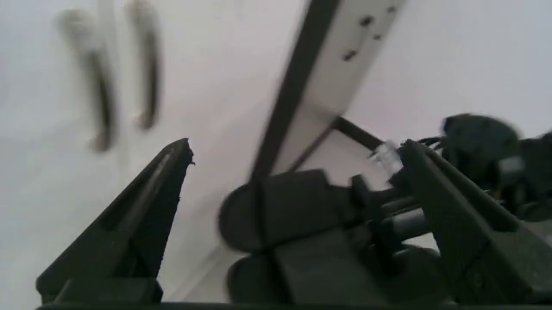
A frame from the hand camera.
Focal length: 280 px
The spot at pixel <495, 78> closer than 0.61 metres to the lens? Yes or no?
No.
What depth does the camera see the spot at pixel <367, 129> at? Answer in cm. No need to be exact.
That's 143 centimetres.
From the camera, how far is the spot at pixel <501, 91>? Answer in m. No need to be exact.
Depth: 1.07 metres.
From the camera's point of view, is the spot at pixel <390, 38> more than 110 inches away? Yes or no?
No.
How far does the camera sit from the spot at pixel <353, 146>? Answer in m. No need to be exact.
Looks like 1.45 metres.
